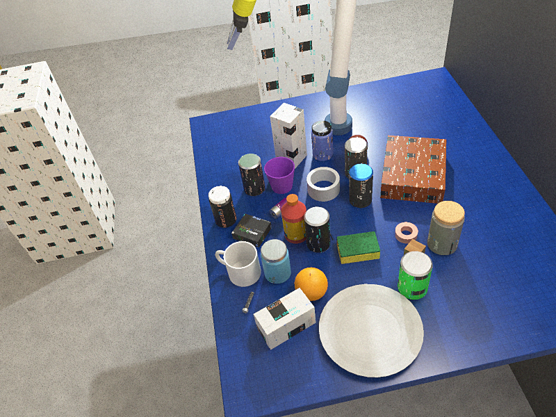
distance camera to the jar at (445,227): 1.3 m
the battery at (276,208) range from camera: 1.5 m
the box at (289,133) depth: 1.5 m
